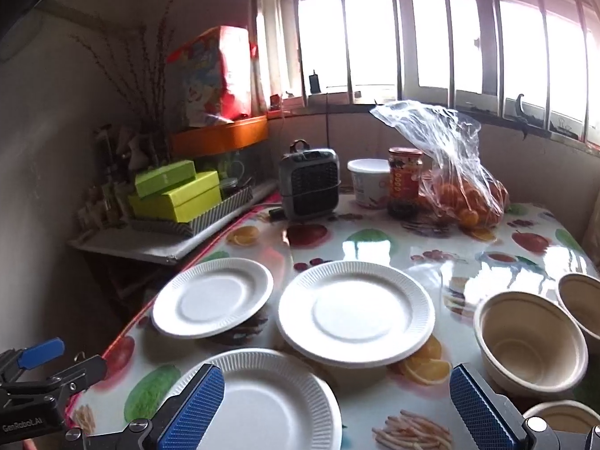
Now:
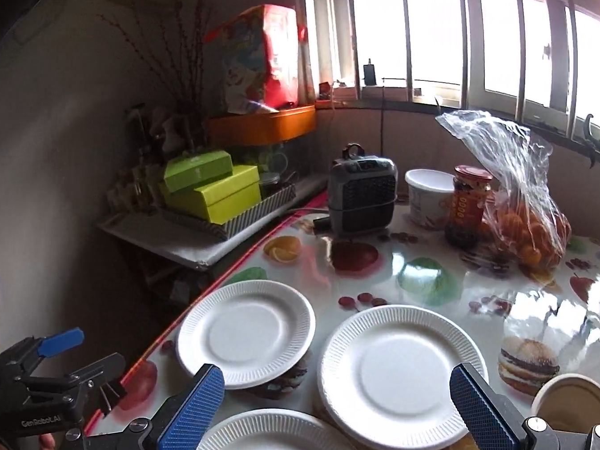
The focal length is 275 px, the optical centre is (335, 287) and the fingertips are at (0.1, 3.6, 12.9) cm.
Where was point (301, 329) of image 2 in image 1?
[260, 288]
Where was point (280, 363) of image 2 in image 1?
[243, 312]
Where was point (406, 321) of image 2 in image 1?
[354, 271]
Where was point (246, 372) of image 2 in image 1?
[214, 325]
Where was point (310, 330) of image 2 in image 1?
[268, 288]
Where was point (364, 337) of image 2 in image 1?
[317, 286]
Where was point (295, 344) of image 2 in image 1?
[255, 299]
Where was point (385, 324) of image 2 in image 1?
[334, 275]
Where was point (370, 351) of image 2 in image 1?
[323, 296]
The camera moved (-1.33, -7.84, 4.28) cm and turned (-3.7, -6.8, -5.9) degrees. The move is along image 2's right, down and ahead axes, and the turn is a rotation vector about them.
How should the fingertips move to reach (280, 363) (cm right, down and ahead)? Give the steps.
In image 1: (243, 312)
Lens distortion: small
Corrected for the turn = (243, 312) rotated by (3.7, 6.8, 5.9) degrees = (277, 286)
Shift in y = 286 - 363 = -77 px
Pixels from centre = 286 - 287 = -1 px
Depth = (focal length × move down - pixels from centre × move ahead) / shift = (275 × (-7.84) - (-1) × 4.28) / (-77) = (-2156 - (-4.28)) / (-77) = -2151.72 / (-77) = 27.9 cm
Right of the camera ≈ -5.8 cm
Down from the camera ≈ 8.0 cm
From the fingertips = (right, down, depth) - fingertips = (-5.8, 8.0, 27.9) - (0.1, 3.6, 12.9) = (-5.9, 4.4, 15.0) cm
If I closed now, would that point be between the fingertips? no
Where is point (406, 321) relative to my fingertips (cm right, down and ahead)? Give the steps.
In image 1: (354, 271)
Lens distortion: small
Corrected for the turn = (354, 271) rotated by (3.7, 6.8, 5.9) degrees = (390, 256)
Shift in y = 256 - 321 = -65 px
Pixels from centre = 256 - 287 = -31 px
Depth = (focal length × move down - pixels from centre × move ahead) / shift = (275 × (-7.84) - (-31) × 4.28) / (-65) = (-2156 - (-132.68)) / (-65) = -2023.32 / (-65) = 31.1 cm
Right of the camera ≈ 8.3 cm
Down from the camera ≈ 4.0 cm
From the fingertips = (right, down, depth) - fingertips = (8.3, 4.0, 31.1) - (0.1, 3.6, 12.9) = (8.2, 0.4, 18.2) cm
If I closed now, would that point be between the fingertips? no
